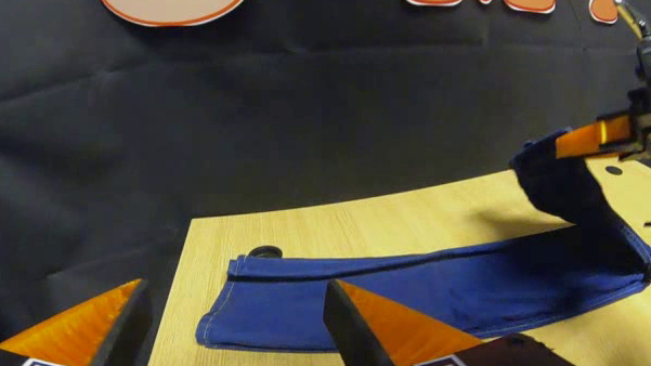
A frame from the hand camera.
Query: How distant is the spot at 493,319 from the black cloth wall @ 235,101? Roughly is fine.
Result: Looks like 55 cm.
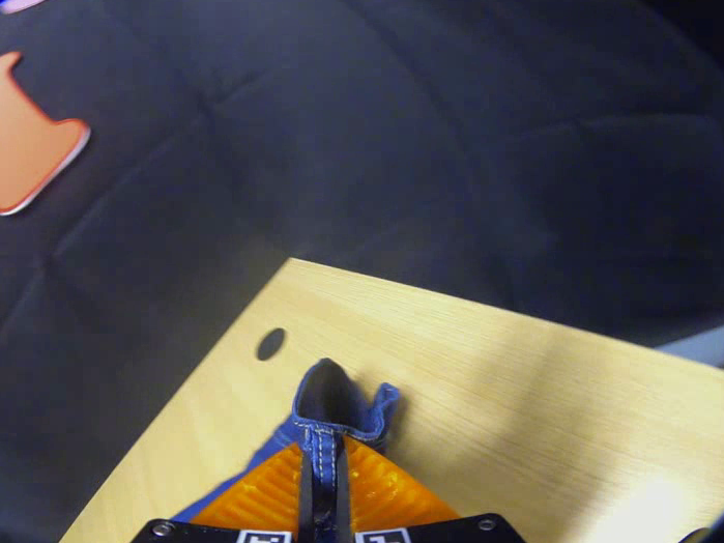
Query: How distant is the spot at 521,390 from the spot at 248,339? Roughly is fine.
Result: Looks like 37 cm.
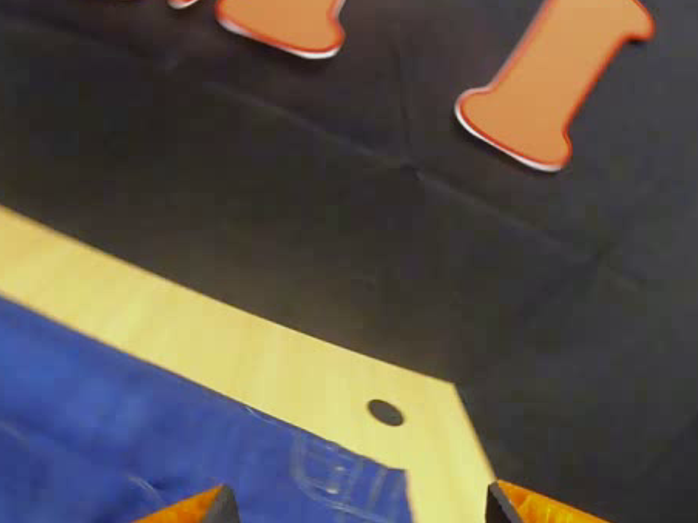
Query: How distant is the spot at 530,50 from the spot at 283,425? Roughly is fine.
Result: Looks like 51 cm.
